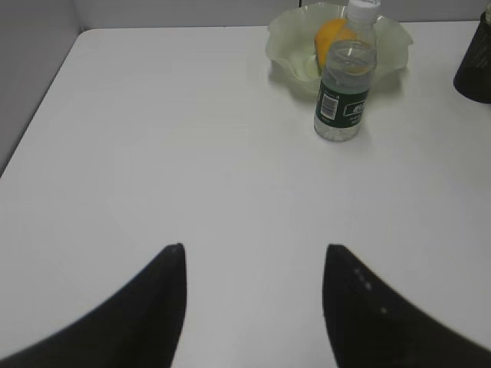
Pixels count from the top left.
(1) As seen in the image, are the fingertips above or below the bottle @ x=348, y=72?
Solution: Below.
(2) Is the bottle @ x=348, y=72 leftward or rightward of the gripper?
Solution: Right.
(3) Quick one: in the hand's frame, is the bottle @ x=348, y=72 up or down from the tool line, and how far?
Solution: 1.1 inches up.
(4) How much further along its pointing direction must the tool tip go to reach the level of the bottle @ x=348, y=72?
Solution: About 12.8 inches.
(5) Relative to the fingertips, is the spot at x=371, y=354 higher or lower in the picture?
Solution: Lower.
